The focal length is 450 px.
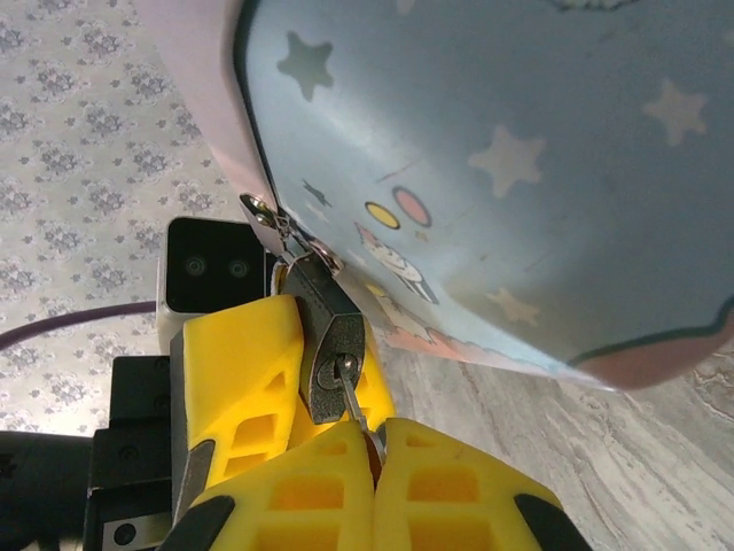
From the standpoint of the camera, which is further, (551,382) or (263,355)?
(551,382)

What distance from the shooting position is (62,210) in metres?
0.656

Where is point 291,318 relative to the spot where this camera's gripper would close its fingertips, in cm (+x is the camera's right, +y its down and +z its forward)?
(-2.0, -2.5, 1.7)

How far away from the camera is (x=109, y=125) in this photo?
2.164ft

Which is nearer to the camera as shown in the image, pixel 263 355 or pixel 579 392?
pixel 263 355

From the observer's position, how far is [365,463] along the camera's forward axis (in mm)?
73

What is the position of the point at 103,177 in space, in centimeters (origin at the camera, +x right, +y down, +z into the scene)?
(-39.4, -14.7, 66.1)

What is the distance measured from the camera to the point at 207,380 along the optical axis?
4.26 inches

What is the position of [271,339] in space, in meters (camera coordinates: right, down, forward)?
(-0.023, 0.015, 0.108)

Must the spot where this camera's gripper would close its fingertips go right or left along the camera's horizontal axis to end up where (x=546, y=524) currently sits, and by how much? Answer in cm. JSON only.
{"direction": "right", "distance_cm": 2.1}

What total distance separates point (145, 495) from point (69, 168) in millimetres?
668

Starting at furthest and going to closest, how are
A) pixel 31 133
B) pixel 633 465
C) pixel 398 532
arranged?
pixel 31 133, pixel 633 465, pixel 398 532

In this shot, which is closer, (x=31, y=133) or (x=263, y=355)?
(x=263, y=355)

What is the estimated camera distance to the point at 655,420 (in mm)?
155

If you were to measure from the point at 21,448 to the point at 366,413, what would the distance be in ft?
0.554

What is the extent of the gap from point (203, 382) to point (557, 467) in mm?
185

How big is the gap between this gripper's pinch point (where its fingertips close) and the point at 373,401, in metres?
0.031

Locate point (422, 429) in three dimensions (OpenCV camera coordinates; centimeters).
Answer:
(1.0, 2.9, 8.6)

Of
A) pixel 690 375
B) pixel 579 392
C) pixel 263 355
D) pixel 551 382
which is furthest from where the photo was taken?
pixel 551 382

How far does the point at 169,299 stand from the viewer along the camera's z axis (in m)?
0.179

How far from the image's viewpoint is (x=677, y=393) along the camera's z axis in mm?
146

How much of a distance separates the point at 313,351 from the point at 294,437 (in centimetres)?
3.0

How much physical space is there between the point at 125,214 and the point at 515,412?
2.071 feet

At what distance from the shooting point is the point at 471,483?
0.068 meters

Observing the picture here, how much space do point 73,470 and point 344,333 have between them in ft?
0.548

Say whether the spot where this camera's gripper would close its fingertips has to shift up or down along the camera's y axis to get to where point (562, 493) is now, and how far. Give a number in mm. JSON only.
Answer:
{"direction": "down", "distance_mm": 69}

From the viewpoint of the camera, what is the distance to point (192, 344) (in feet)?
0.376
